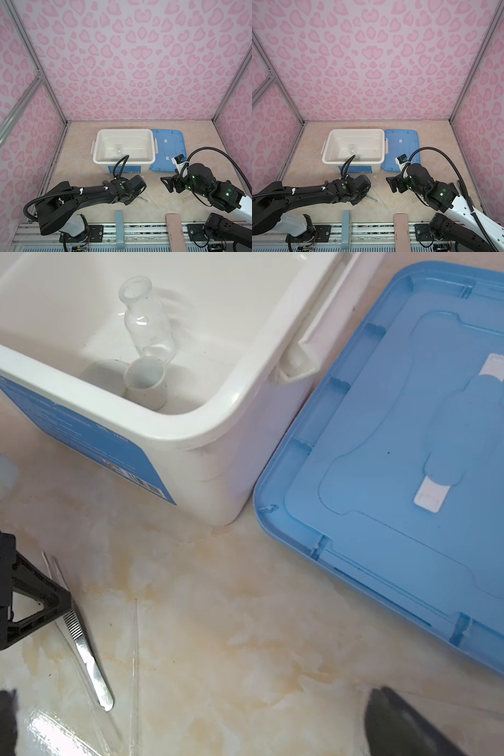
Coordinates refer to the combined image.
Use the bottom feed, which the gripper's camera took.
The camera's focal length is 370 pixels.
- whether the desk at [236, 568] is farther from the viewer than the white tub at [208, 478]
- yes
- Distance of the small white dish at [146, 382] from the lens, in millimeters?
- about 371 millimeters
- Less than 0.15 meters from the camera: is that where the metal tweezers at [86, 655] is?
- no
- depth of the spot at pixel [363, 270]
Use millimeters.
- about 200 millimeters
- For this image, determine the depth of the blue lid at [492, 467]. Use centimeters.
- about 33.1 centimeters
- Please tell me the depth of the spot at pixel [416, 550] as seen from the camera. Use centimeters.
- about 30.7 centimeters
